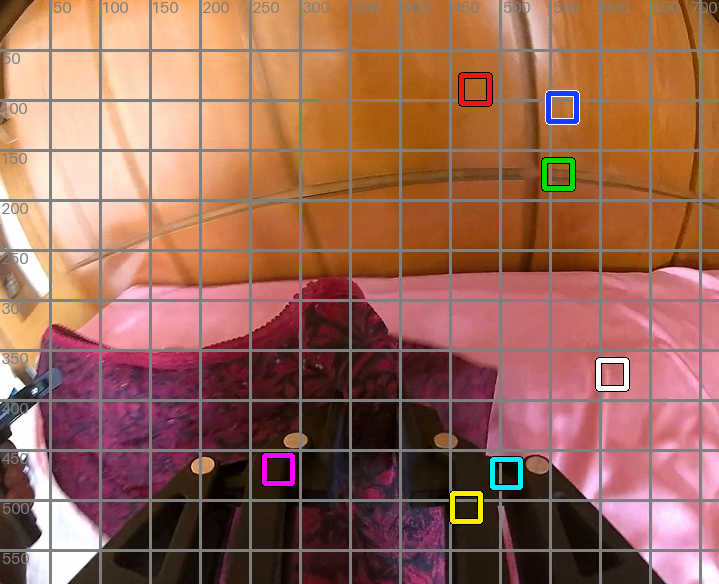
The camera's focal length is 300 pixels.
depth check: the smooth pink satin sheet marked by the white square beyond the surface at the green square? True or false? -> false
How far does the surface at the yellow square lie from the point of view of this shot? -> roughly 5.0cm
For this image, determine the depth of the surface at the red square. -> roughly 35.0cm
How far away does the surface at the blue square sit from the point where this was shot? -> roughly 32.7cm
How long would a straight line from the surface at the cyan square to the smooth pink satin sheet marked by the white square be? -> roughly 32.6cm
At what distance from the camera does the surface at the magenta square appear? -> roughly 6.5cm
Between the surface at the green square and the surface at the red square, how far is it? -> roughly 19.8cm
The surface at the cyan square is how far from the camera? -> roughly 6.6cm
